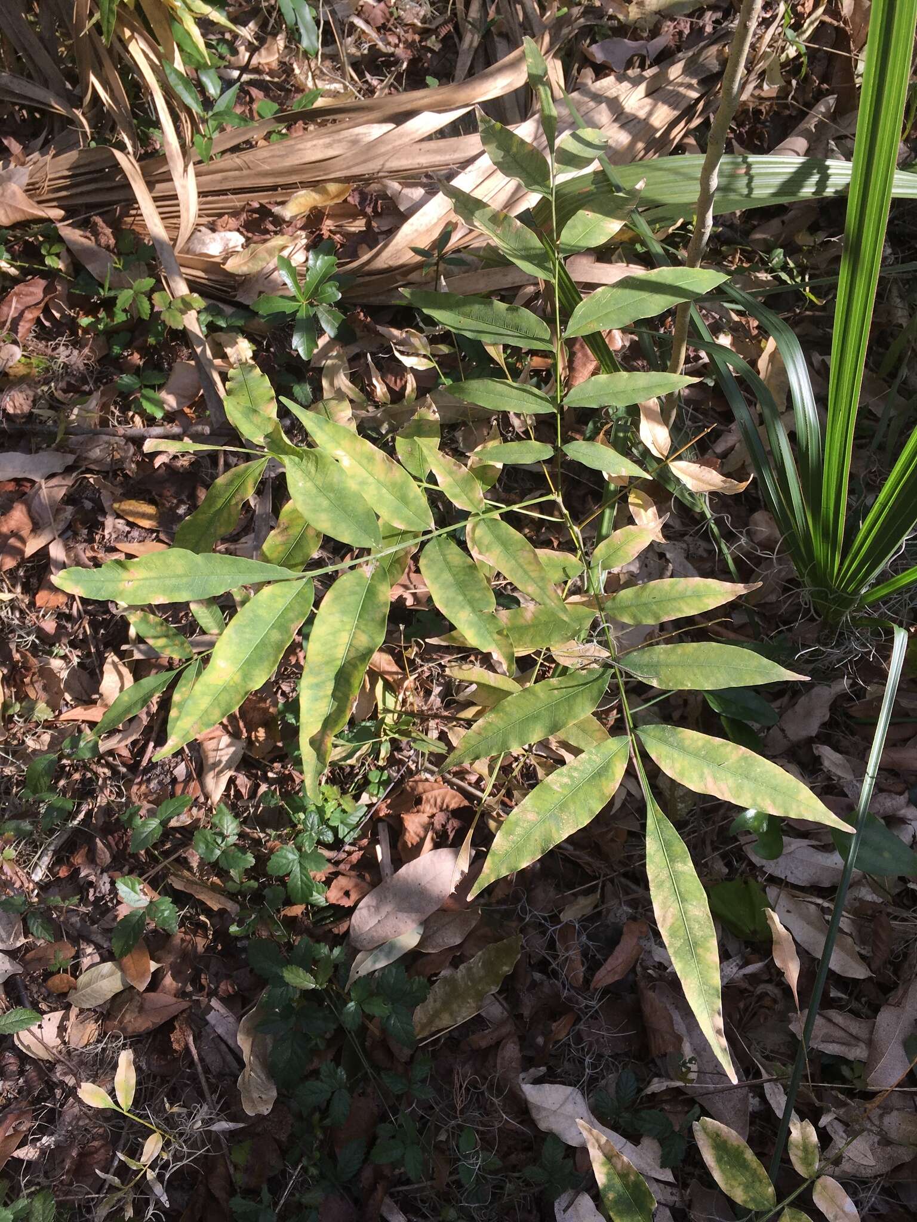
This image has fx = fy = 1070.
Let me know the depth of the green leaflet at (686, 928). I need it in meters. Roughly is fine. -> 0.43 meters.
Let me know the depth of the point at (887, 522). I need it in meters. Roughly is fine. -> 0.59 meters.
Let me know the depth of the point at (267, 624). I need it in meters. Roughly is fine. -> 0.46 meters.
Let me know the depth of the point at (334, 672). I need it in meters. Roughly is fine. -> 0.45 meters.
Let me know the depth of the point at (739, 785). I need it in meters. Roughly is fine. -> 0.45 meters.
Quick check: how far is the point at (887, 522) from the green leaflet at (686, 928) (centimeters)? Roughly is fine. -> 28 centimeters.
